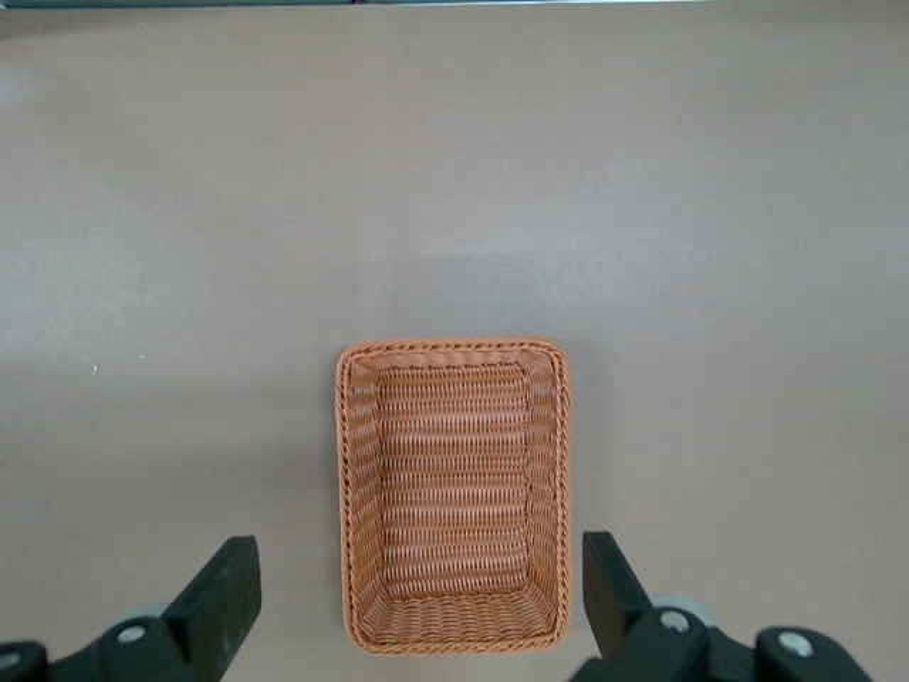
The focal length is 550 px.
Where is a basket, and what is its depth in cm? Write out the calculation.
Pixel: (452, 426)
Opposite edges: (452, 340), (454, 651)
Apparent size = sqrt((454 - 452)^2 + (651 - 340)^2) = 311 px
Physical size ≈ 33.6 cm
Distance from the camera = focal length * physical size / apparent size = 550 * 33.6 / 311 = 59.4 cm
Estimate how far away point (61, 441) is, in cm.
63.4
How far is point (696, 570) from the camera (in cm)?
64.6
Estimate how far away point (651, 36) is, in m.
0.612
